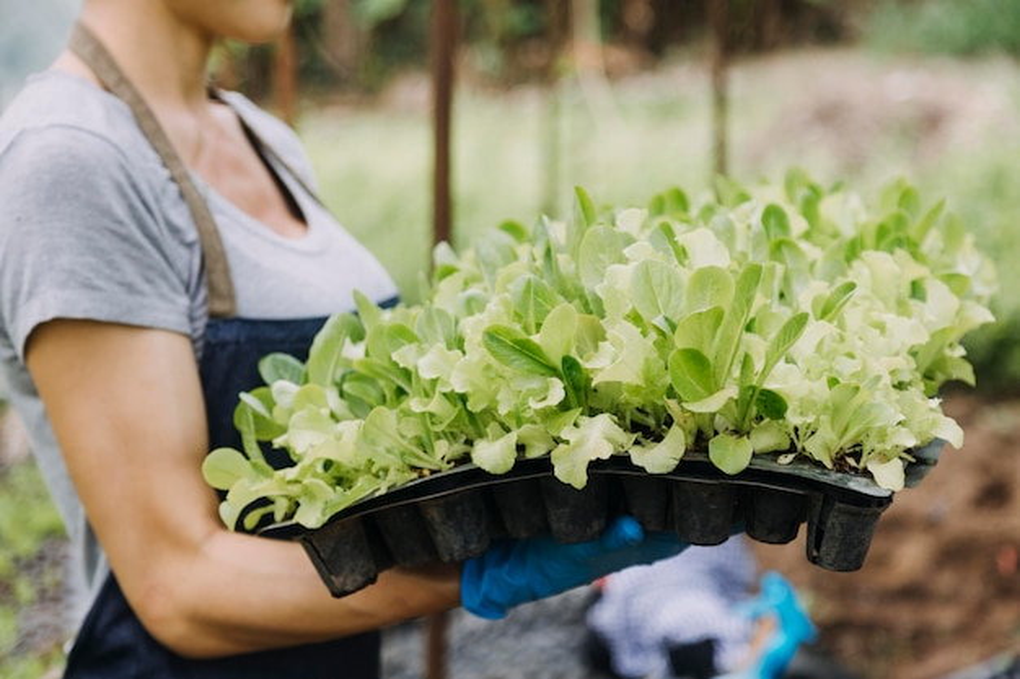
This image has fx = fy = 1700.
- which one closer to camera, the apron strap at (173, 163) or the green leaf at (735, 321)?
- the green leaf
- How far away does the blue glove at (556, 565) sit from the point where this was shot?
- approximately 1126 millimetres
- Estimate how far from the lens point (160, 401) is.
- approximately 1153 millimetres
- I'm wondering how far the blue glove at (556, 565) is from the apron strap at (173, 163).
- approximately 405 millimetres
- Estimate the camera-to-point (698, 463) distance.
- approximately 996 millimetres
